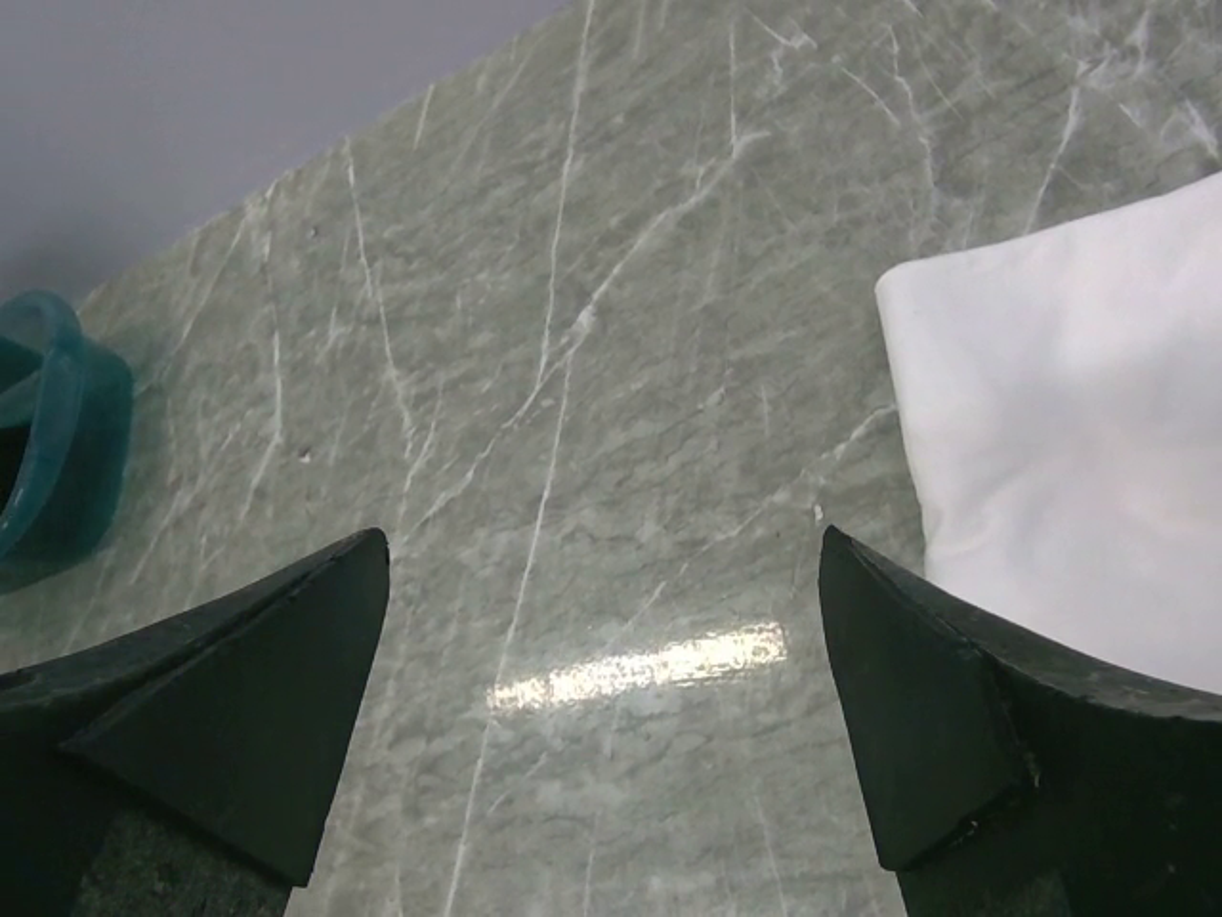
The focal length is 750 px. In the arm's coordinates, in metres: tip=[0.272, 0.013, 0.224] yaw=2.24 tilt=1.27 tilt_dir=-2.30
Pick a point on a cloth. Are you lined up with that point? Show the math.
Cloth: at (1054, 354)
Going straight down, the gripper lands at: (850, 649)
Error right in the image: about 0.098 m
Error up in the image: about 0.106 m
Image right, in the arm's axes = (cos(yaw), sin(yaw)) = (cos(2.24), sin(2.24)) = (-0.620, 0.784)
Image up, in the arm's axes = (-sin(yaw), cos(yaw)) = (-0.784, -0.620)
Move = error right * image right + error up * image up = 0.098 * (-0.620, 0.784) + 0.106 * (-0.784, -0.620) = (-0.144, 0.011) m
New position = tip + move = (0.272, 0.013) + (-0.144, 0.011) = (0.128, 0.024) m
Length of the move = sqrt((-0.144)^2 + 0.011^2) = 0.144 m
Lined up (within 0.02 m)? 0.144 >= 0.02, so no
